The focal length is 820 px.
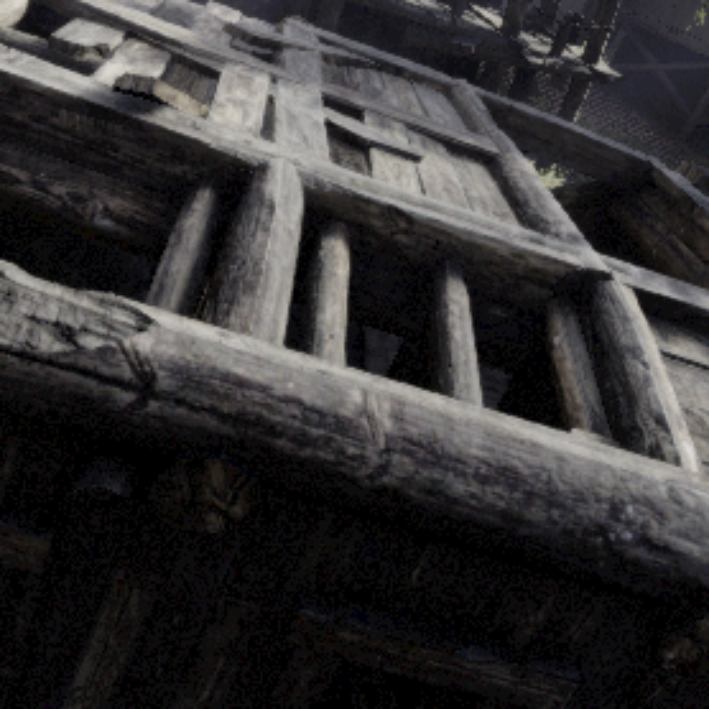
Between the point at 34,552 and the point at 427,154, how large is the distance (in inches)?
174

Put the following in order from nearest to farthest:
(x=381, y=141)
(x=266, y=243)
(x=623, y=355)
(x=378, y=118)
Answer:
(x=266, y=243)
(x=623, y=355)
(x=381, y=141)
(x=378, y=118)

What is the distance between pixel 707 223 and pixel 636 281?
3460mm

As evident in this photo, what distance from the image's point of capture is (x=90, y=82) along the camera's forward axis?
182 inches

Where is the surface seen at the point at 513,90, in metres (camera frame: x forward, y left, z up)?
(20.89, -4.04, 6.86)

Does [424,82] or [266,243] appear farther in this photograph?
[424,82]

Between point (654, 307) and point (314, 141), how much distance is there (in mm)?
2454

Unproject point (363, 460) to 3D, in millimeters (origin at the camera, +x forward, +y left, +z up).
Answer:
(3154, -22, -388)

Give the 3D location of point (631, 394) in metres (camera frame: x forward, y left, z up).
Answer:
(4.58, -1.48, -0.19)

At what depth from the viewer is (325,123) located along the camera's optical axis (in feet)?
19.8

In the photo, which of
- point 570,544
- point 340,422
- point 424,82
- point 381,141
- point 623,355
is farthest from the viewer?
point 424,82

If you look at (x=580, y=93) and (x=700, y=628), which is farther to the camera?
(x=580, y=93)

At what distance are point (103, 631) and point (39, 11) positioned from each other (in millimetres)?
4962

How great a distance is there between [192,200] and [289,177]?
0.59m

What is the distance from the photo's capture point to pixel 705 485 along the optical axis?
3.71 metres

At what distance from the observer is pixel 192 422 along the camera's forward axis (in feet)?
9.81

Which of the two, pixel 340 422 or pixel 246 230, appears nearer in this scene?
pixel 340 422

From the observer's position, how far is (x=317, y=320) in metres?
4.23

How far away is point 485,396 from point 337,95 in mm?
4675

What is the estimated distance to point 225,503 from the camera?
3.20m

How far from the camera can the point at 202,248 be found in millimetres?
4270

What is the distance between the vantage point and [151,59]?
5.86 m

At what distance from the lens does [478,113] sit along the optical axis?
327 inches
